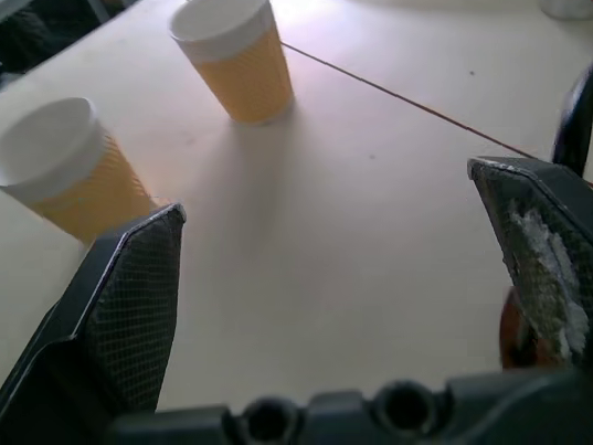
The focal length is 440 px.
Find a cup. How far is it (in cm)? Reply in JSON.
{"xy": [225, 30], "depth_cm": 27.5}
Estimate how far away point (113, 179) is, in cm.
26.6
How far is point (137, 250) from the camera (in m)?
0.078
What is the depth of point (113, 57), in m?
0.489
